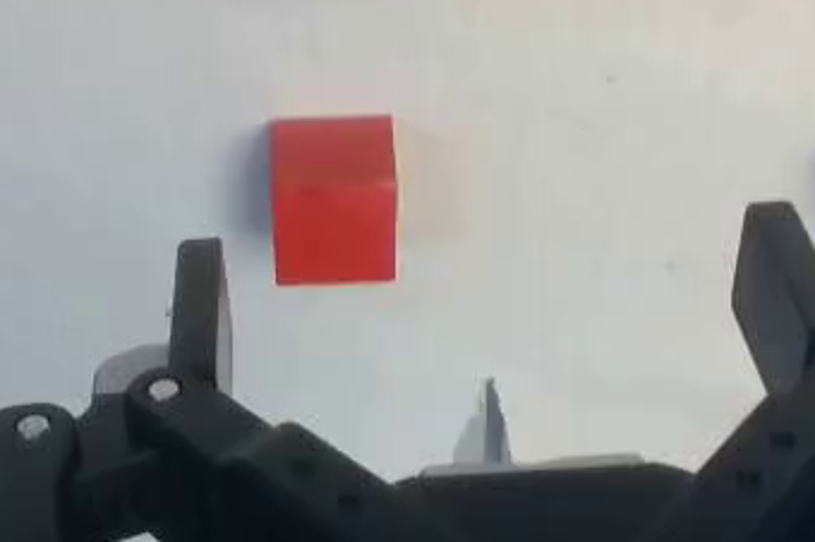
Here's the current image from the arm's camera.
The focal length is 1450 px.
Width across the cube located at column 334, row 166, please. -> Somewhere near 1.9 inches.
